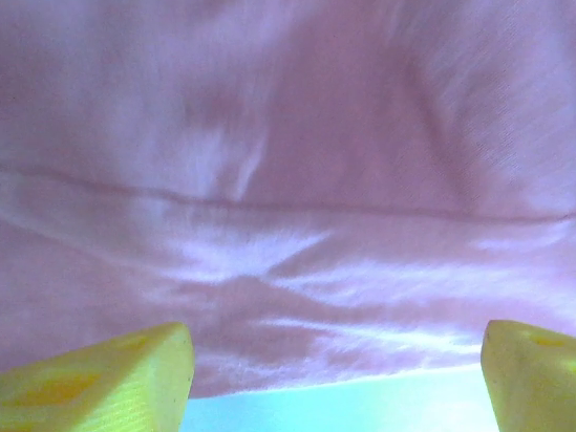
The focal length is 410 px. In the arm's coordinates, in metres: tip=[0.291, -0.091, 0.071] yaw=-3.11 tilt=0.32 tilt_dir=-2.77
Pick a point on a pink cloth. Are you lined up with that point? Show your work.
Pink cloth: at (335, 153)
Spot straight below the gripper: (290, 243)
Offset right in the image ≈ 0.017 m
Offset up in the image ≈ 0.029 m
Image right, in the arm's axes = (cos(yaw), sin(yaw)) = (cos(-3.11), sin(-3.11)) = (-1.000, -0.032)
Image up, in the arm's axes = (-sin(yaw), cos(yaw)) = (0.032, -1.000)
Move = offset right · image right + offset up · image up = 0.017 · (-1.000, -0.032) + 0.029 · (0.032, -1.000) = (-0.016, -0.030) m
Target = tip + move = (0.291, -0.091) + (-0.016, -0.030) = (0.275, -0.121) m
Distance to move = √((-0.016)² + (-0.030)²) = 0.034 m
Lined up (within 0.02 m)? 0.034 ≥ 0.02, so no
